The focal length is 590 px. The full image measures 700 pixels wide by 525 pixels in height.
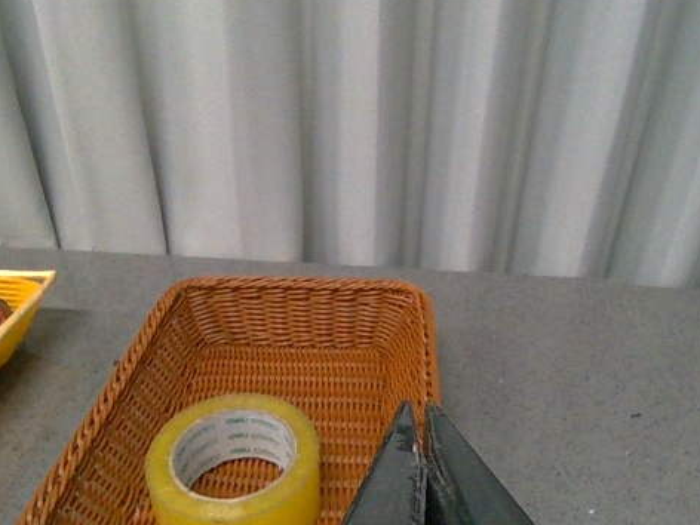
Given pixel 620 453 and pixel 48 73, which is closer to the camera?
pixel 620 453

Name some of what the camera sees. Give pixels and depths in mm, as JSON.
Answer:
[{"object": "basket", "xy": [279, 298], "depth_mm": 557}, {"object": "tape", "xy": [235, 479], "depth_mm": 422}]

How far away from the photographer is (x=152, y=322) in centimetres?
50.3

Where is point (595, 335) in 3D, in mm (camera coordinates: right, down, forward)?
(255, 76, 607)

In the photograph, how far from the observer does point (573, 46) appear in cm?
61.6

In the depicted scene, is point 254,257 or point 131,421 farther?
point 254,257

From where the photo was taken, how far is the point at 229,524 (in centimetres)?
33.1

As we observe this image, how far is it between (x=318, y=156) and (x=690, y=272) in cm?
46.1

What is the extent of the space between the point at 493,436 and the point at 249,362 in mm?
223

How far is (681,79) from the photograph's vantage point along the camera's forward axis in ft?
2.04

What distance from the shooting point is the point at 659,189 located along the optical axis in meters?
0.68

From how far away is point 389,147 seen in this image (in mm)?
668

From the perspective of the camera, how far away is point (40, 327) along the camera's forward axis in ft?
2.02

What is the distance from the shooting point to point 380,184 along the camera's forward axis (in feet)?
2.24

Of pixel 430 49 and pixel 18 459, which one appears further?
pixel 430 49

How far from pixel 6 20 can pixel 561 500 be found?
2.335ft

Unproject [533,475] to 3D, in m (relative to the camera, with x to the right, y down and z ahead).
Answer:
(0.139, 0.162, 0.441)

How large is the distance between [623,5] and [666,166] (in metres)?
0.19
